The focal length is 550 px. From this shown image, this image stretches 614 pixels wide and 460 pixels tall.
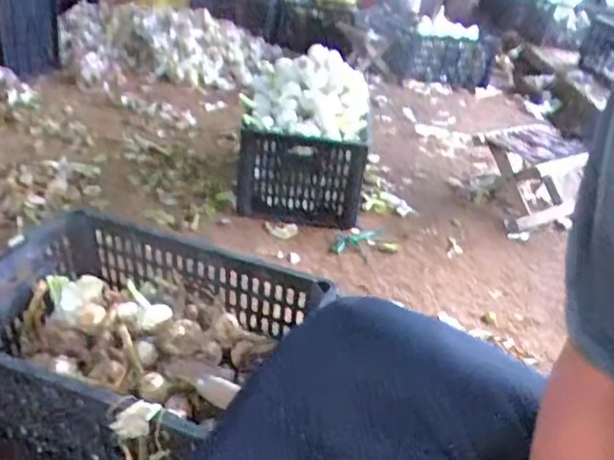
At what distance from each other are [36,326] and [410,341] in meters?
0.607

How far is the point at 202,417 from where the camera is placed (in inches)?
27.55

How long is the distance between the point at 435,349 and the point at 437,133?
1684mm

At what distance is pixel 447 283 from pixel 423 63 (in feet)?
5.604

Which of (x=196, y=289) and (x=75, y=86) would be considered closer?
(x=196, y=289)

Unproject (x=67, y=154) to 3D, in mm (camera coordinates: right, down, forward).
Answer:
(-668, -212, 1535)

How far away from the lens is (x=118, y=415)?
1.868 ft

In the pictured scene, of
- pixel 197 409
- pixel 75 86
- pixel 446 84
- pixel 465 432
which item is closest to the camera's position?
pixel 465 432

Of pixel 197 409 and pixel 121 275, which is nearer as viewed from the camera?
pixel 197 409

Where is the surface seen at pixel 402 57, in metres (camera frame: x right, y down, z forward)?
(0.454, -0.825, 2.628)

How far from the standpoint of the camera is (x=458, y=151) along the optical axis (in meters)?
1.915

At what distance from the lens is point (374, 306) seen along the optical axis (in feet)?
1.481

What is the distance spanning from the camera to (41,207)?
1.317m

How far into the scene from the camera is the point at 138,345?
748 mm

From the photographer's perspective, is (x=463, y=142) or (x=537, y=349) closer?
(x=537, y=349)

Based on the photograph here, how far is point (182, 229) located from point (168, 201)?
0.561 feet

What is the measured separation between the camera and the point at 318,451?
453 millimetres

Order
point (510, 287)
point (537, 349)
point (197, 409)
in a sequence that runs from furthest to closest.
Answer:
point (510, 287) > point (537, 349) > point (197, 409)

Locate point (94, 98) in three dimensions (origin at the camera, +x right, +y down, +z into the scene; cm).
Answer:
(-75.3, -46.8, 195.4)

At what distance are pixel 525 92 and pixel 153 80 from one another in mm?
1613

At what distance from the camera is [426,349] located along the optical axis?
17.94 inches

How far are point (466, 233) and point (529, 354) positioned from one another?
0.411m

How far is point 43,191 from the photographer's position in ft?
4.460
